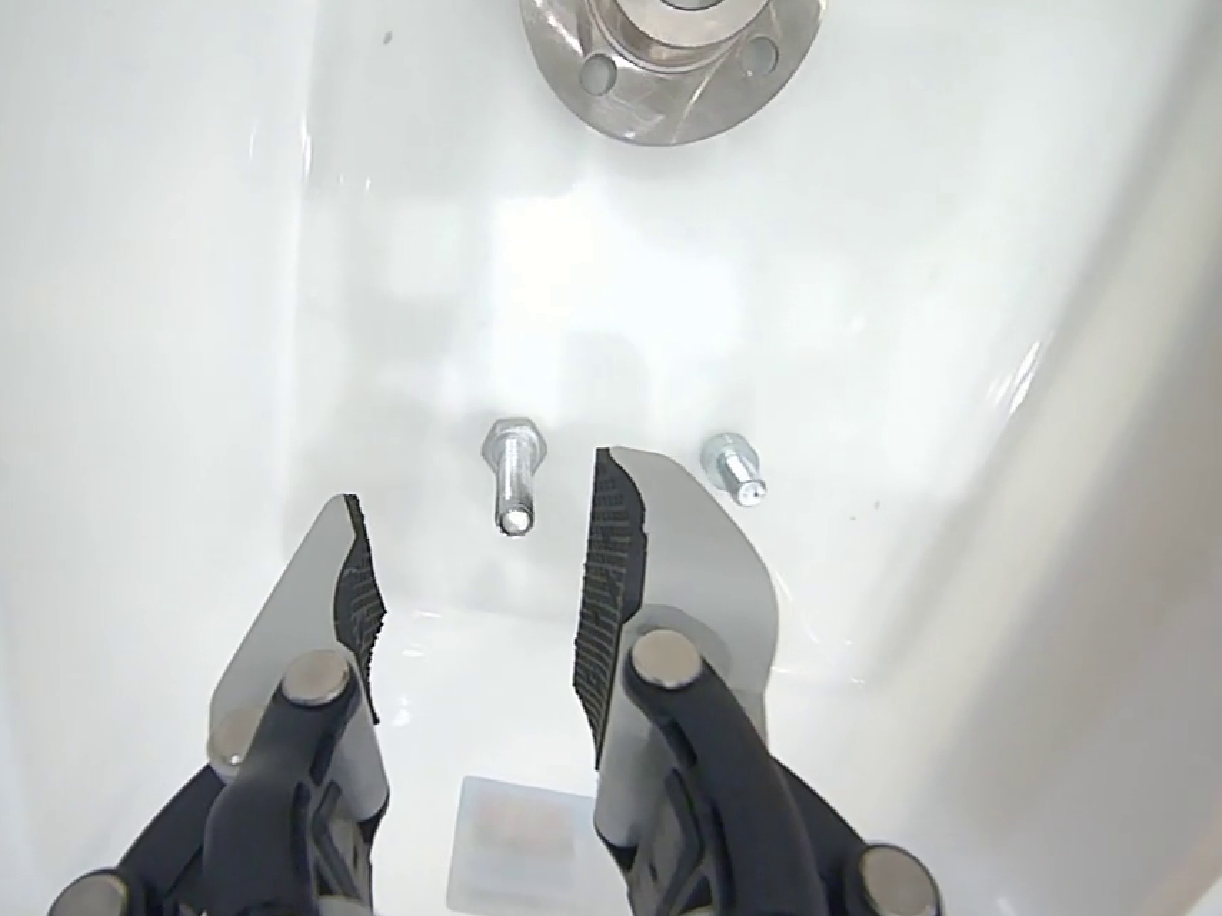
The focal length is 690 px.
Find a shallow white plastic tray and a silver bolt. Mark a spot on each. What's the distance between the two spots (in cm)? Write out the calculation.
Shallow white plastic tray: pixel (1081, 302), depth ~ 14.9 cm
Silver bolt: pixel (516, 449), depth ~ 16.2 cm
Gap across the image ~ 13.3 cm
Depth gap = 16.2 - 14.9 = 1.3 cm
Total distance = sqrt(gap across the image**2 + depth gap**2) = sqrt(13.3**2 + 1.3**2) = 13.4 cm
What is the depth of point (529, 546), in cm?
18.0
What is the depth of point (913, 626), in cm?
18.9
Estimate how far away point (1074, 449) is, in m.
0.163
